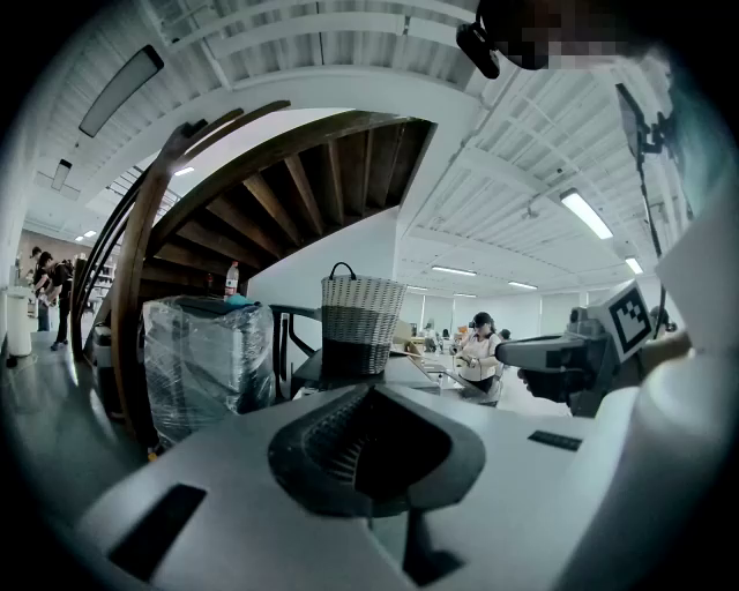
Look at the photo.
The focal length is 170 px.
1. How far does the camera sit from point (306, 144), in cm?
about 78.3 cm
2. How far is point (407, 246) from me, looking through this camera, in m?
about 3.476 m
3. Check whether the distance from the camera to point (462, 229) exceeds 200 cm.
yep
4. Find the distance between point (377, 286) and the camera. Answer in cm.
about 70.7 cm
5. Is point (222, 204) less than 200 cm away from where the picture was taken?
yep
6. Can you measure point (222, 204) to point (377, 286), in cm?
about 118.2 cm
